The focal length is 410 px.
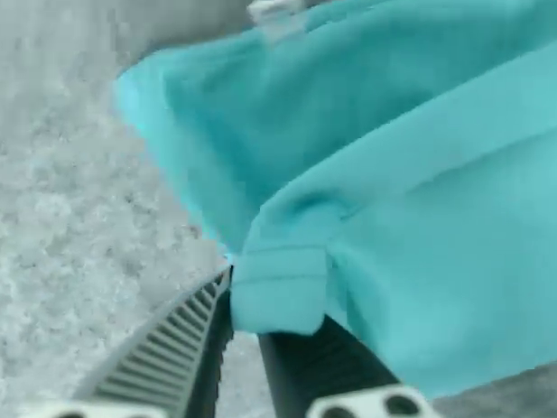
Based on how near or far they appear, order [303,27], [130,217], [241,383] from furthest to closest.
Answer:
1. [241,383]
2. [130,217]
3. [303,27]

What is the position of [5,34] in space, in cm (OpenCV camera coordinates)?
(-8.7, -5.6, 12.9)

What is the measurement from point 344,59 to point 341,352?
8.9cm

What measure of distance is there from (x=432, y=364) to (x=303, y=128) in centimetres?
9.5

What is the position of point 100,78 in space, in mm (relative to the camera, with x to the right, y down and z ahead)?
(-58, -43, 133)

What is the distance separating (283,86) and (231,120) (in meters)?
0.020

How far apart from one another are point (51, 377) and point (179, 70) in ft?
0.459

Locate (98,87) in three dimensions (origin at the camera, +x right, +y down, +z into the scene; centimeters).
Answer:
(-5.9, -4.0, 13.4)

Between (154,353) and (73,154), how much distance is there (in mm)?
85

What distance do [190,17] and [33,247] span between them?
10.1 cm

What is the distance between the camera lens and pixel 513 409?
184 mm

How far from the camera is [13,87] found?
13.4 cm

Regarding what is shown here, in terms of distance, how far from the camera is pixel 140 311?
0.161 meters

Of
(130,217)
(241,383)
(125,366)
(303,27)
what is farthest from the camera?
(241,383)

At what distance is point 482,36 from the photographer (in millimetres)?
128

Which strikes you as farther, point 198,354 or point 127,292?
point 127,292

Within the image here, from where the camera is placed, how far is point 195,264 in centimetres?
15.5

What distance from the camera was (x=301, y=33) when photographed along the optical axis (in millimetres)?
128

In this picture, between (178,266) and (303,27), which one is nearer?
(303,27)

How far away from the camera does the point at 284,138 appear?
0.456ft

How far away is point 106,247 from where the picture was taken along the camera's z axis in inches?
5.99

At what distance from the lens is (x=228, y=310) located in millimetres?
112
